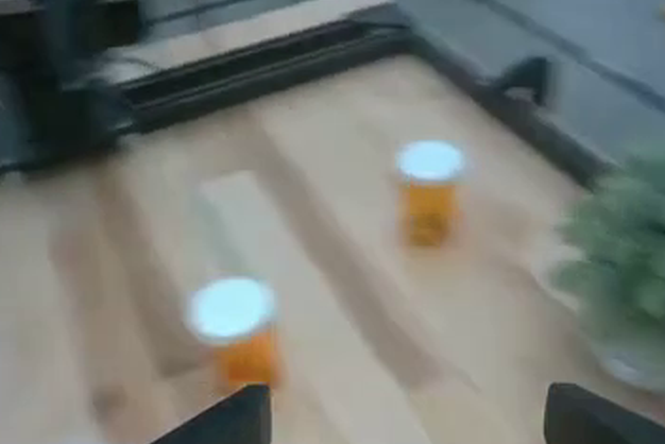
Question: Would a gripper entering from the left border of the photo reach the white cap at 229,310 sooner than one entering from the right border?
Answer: Yes.

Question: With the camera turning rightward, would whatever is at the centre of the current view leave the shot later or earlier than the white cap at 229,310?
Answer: Later.

